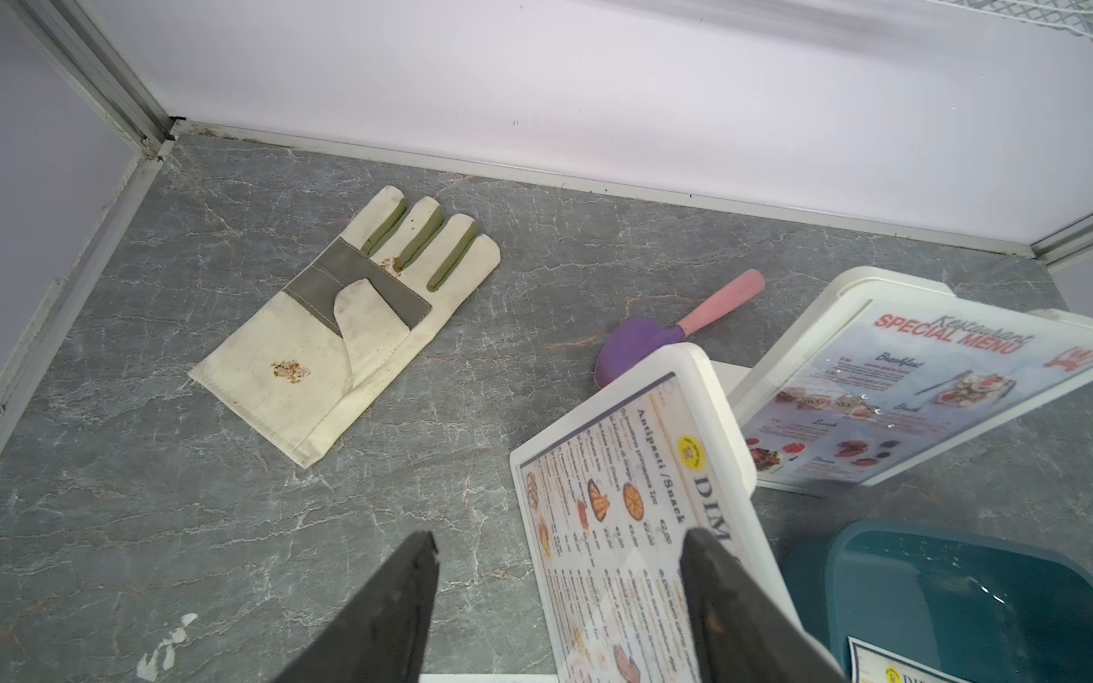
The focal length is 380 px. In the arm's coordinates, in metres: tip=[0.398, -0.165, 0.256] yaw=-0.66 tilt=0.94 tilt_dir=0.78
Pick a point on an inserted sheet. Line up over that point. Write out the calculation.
Inserted sheet: pixel (615, 519)
Going straight down, the gripper lands at: (500, 542)
Error right in the picture ≈ 0.056 m
Error up in the picture ≈ 0.011 m
Picture right, in the arm's axes = (cos(yaw), sin(yaw)) = (cos(-0.66), sin(-0.66)) = (0.790, -0.613)
Picture up, in the arm's axes = (-sin(yaw), cos(yaw)) = (0.613, 0.790)
Move = error right * picture right + error up * picture up = 0.056 * (0.790, -0.613) + 0.011 * (0.613, 0.790) = (0.051, -0.026) m
New position = tip + move = (0.398, -0.165) + (0.051, -0.026) = (0.449, -0.191) m
Distance to move = sqrt(0.051^2 + (-0.026)^2) = 0.057 m
Lined up already (within 0.02 m)? 0.057 >= 0.02, so no
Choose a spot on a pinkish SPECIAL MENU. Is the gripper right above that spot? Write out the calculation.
Pinkish SPECIAL MENU: pixel (923, 379)
Going straight down, the gripper lands at: (500, 542)
Error right in the picture ≈ 0.238 m
Error up in the picture ≈ 0.083 m
Picture right, in the arm's axes = (cos(yaw), sin(yaw)) = (cos(-0.66), sin(-0.66)) = (0.790, -0.613)
Picture up, in the arm's axes = (-sin(yaw), cos(yaw)) = (0.613, 0.790)
Move = error right * picture right + error up * picture up = 0.238 * (0.790, -0.613) + 0.083 * (0.613, 0.790) = (0.239, -0.080) m
New position = tip + move = (0.398, -0.165) + (0.239, -0.080) = (0.637, -0.245) m
Distance to move = sqrt(0.239^2 + (-0.080)^2) = 0.252 m
Lined up (within 0.02 m)? 0.252 >= 0.02, so no
